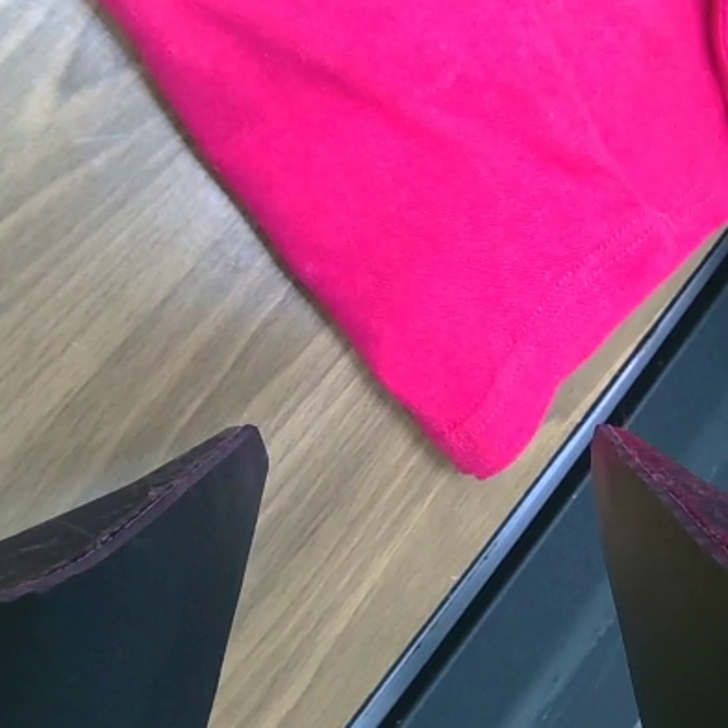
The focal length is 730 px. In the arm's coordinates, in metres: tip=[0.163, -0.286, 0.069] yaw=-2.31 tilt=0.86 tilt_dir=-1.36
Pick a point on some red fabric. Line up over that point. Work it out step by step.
Red fabric: at (484, 117)
Spot straight below the gripper: (309, 380)
Error right in the picture ≈ 0.054 m
Error up in the picture ≈ 0.071 m
Picture right, in the arm's axes = (cos(yaw), sin(yaw)) = (cos(-2.31), sin(-2.31)) = (-0.674, -0.739)
Picture up, in the arm's axes = (-sin(yaw), cos(yaw)) = (0.739, -0.674)
Move = error right * picture right + error up * picture up = 0.054 * (-0.674, -0.739) + 0.071 * (0.739, -0.674) = (0.016, -0.088) m
New position = tip + move = (0.163, -0.286) + (0.016, -0.088) = (0.179, -0.374) m
Length of the move = sqrt(0.016^2 + (-0.088)^2) = 0.089 m
Lined up before the move (within 0.02 m)? 0.089 >= 0.02, so no
